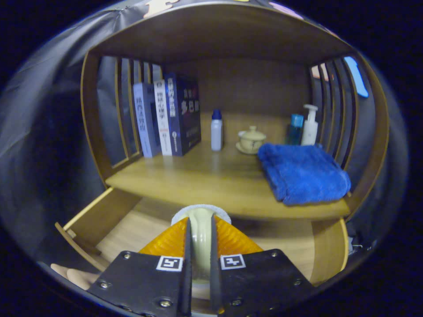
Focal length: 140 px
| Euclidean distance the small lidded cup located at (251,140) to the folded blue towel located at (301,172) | 0.201 metres |
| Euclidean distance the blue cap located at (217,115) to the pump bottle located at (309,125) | 0.287 metres |
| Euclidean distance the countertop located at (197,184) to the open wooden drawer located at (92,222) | 0.269 metres |
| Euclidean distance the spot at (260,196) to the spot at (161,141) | 0.321 metres |
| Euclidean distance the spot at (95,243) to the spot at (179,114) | 0.451 metres |
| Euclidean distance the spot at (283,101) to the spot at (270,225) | 0.446 metres |
